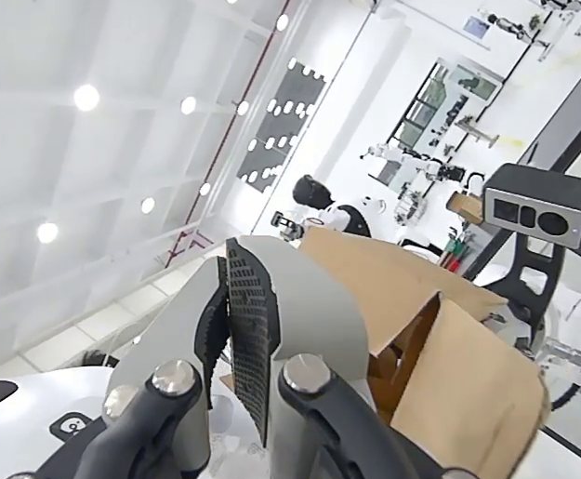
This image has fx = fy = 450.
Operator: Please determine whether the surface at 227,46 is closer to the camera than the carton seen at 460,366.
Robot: no
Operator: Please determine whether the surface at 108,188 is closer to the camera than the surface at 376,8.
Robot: yes
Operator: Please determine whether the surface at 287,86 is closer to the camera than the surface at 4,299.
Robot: no
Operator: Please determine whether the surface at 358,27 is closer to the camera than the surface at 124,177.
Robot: no
